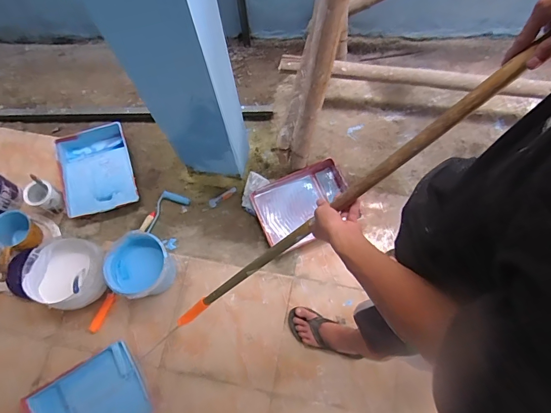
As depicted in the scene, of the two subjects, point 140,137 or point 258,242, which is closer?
point 258,242

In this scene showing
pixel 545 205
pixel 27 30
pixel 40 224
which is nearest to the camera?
pixel 545 205

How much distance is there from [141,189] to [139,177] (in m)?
0.062

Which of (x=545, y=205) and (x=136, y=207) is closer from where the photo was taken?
(x=545, y=205)

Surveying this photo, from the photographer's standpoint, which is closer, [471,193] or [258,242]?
[471,193]

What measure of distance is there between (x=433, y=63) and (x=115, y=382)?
1.924 m

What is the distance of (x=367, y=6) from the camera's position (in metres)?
1.550

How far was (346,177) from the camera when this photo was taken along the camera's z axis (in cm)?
154.5

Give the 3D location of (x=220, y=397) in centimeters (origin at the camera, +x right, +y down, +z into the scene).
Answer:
(-19.1, 66.6, 132.7)

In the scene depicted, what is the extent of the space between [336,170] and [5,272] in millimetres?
1305

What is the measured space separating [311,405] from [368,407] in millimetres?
206

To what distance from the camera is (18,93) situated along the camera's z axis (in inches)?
70.39

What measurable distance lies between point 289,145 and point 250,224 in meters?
0.356

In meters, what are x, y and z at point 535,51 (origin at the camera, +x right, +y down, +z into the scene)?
(0.346, -0.207, 0.508)

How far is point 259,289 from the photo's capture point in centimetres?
144.7

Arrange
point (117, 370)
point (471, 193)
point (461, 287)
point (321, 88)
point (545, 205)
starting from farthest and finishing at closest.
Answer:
point (117, 370) → point (321, 88) → point (471, 193) → point (461, 287) → point (545, 205)

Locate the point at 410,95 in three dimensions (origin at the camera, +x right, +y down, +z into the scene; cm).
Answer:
(60.4, -49.6, 170.0)

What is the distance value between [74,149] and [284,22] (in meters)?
1.116

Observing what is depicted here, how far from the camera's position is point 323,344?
4.404 feet

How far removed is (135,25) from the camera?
85.3 centimetres

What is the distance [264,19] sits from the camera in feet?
5.777

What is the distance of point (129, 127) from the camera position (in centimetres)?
170.6

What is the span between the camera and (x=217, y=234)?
5.024ft
